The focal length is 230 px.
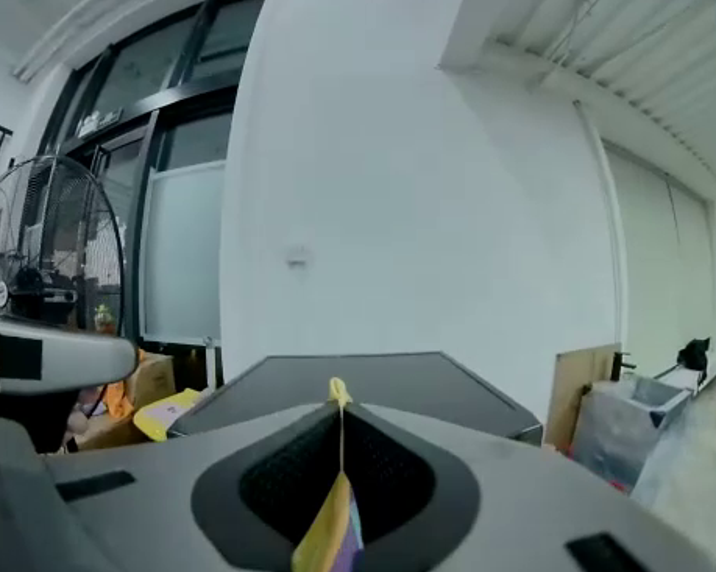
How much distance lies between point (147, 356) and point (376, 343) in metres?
1.305

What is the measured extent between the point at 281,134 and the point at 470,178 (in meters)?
0.968

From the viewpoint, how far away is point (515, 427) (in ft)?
0.937

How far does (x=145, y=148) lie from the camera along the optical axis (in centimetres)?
124.6

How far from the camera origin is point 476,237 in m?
1.051

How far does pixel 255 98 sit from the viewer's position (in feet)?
3.408

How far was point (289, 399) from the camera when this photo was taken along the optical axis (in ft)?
1.370

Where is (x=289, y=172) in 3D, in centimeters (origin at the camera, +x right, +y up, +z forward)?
(-32.3, 54.6, 103.3)

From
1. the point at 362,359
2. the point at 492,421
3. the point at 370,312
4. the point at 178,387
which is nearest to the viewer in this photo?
the point at 492,421

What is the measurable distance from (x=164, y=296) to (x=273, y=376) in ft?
4.371

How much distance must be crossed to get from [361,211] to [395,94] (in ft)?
2.370

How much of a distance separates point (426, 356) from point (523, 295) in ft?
2.308

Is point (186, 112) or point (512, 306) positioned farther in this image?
point (186, 112)

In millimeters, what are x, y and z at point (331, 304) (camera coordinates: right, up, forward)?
(-115, -81, 1017)

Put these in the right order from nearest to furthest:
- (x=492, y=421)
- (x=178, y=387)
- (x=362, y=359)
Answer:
1. (x=492, y=421)
2. (x=362, y=359)
3. (x=178, y=387)

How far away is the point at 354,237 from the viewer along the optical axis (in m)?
1.031

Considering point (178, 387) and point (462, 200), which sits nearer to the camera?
point (462, 200)

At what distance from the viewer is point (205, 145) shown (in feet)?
4.588

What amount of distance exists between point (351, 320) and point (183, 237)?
126.6 cm

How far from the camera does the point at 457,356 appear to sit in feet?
3.376

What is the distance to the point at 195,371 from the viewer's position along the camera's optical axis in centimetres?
133.2

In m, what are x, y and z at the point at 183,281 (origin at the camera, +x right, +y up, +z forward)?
(-1.141, 0.035, 1.317)

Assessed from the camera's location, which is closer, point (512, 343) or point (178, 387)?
point (512, 343)
